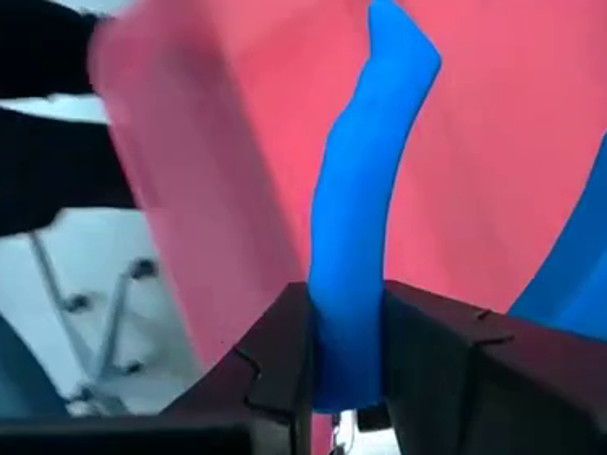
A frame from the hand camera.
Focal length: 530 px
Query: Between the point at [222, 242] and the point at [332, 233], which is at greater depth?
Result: the point at [222, 242]
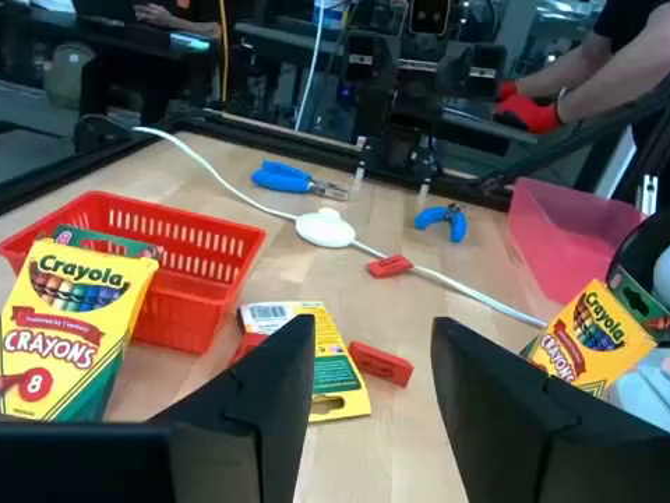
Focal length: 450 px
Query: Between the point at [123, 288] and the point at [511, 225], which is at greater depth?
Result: the point at [511, 225]
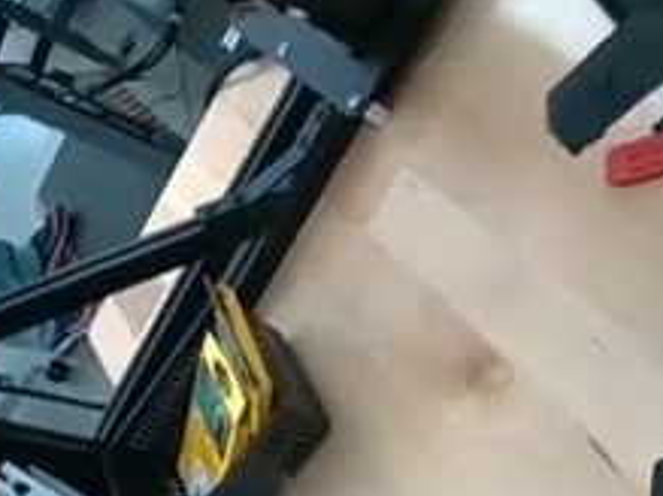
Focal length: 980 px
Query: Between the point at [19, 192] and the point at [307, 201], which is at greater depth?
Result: the point at [19, 192]
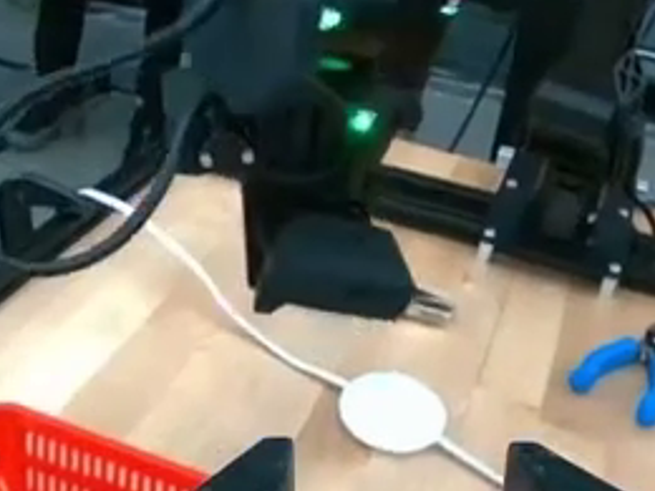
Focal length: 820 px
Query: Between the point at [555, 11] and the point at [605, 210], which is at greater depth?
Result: the point at [555, 11]
